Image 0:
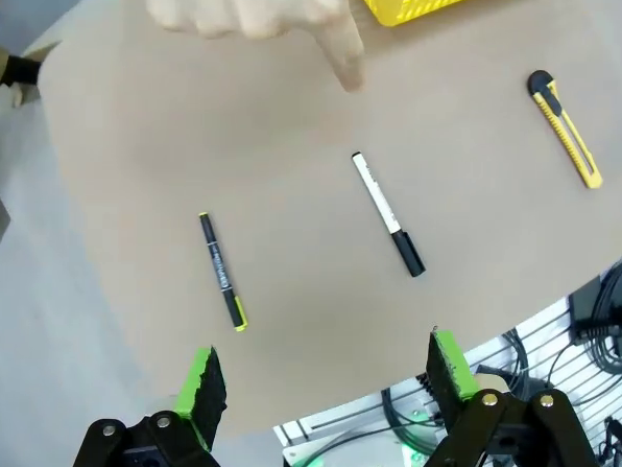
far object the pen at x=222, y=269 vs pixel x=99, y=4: pixel x=99, y=4
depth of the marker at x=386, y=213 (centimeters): 37
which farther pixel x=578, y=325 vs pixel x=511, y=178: pixel x=578, y=325
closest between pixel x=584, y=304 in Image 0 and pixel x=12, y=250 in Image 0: pixel x=584, y=304 in Image 0
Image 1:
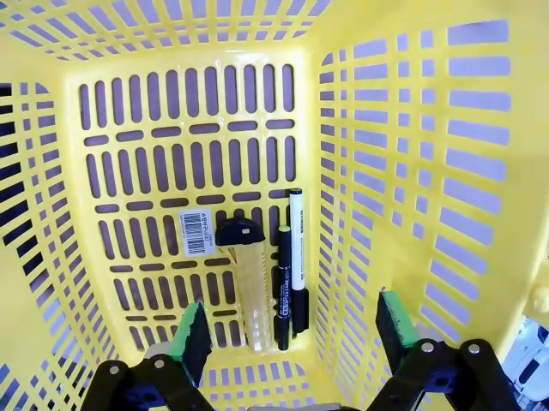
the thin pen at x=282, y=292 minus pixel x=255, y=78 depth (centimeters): 5
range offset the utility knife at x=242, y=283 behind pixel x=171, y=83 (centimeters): 5
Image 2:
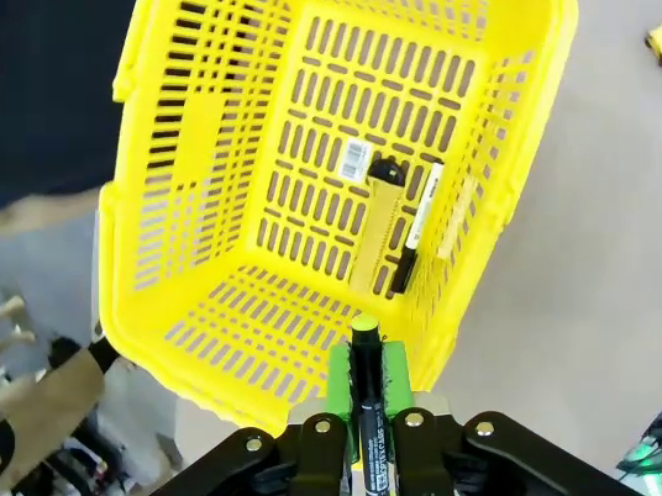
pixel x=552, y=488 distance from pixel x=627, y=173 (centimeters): 38
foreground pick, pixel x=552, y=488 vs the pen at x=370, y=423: pixel x=552, y=488
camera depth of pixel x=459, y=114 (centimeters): 38
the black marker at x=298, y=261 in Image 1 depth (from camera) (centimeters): 25
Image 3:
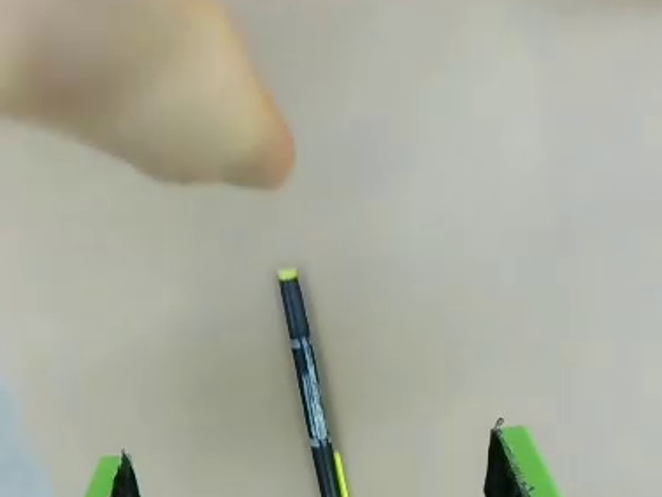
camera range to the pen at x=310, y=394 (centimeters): 31
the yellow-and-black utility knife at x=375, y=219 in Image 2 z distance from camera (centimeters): 42
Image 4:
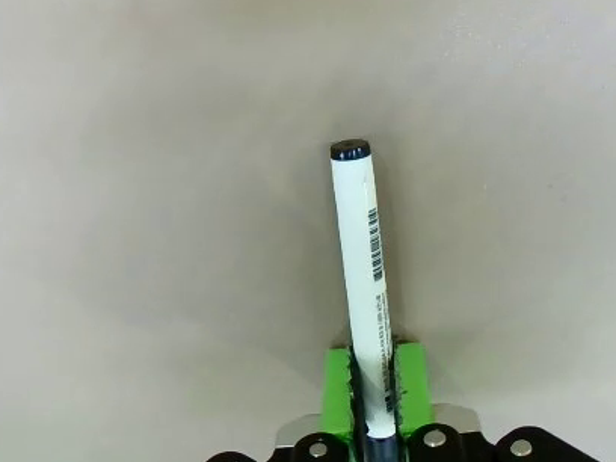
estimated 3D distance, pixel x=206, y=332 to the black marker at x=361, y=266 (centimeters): 5
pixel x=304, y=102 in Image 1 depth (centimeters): 22
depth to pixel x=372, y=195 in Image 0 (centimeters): 38
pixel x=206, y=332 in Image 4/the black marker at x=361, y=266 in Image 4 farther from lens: pixel x=206, y=332 in Image 4
